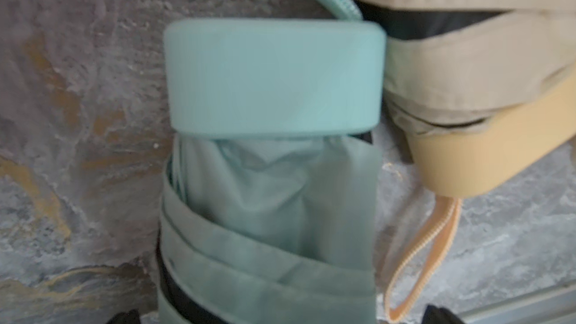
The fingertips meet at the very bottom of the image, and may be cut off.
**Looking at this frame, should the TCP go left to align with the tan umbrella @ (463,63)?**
No.

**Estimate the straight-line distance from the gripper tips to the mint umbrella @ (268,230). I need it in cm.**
4.1 cm.

